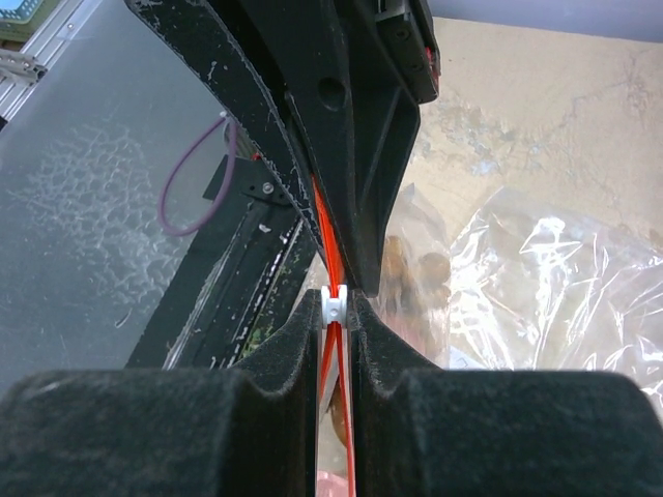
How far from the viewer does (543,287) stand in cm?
40.1

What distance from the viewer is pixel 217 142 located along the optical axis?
0.533 metres

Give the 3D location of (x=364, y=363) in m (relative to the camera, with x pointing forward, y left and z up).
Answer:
(0.082, -0.005, -0.022)

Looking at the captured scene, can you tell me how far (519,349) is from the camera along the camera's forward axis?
0.382 metres

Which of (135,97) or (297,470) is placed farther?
(135,97)

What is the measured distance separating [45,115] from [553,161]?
711 millimetres

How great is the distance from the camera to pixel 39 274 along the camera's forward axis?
49.4 centimetres

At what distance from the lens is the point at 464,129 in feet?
1.610

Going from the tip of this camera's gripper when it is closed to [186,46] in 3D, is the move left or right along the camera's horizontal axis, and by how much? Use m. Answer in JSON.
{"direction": "left", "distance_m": 0.040}

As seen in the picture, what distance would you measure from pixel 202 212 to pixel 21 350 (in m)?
0.256

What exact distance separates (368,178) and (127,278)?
42.1 cm

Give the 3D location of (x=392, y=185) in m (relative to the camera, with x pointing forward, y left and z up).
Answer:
(0.165, -0.022, 0.028)

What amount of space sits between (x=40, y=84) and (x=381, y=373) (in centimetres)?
79.7

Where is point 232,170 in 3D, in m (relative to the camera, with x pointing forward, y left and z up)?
(0.508, 0.132, 0.105)

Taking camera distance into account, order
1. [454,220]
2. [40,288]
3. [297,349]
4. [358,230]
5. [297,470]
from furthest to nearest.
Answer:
1. [40,288]
2. [454,220]
3. [358,230]
4. [297,349]
5. [297,470]

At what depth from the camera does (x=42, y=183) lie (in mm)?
553

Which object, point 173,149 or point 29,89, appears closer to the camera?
point 173,149

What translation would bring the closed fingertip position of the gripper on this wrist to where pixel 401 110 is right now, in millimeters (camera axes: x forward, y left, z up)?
(15, -27, 74)

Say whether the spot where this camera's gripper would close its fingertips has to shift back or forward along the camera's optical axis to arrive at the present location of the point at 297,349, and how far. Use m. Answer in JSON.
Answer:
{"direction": "back", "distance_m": 0.060}

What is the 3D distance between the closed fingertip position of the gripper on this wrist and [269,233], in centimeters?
33.4

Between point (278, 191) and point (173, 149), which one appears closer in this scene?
point (278, 191)

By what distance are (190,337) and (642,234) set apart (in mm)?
481

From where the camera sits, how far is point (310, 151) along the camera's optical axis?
0.422ft

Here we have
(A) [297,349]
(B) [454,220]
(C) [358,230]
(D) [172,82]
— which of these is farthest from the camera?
(D) [172,82]

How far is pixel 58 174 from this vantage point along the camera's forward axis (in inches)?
21.83

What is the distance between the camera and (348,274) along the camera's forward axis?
15.2cm

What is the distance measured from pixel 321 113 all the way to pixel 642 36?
2.040 feet
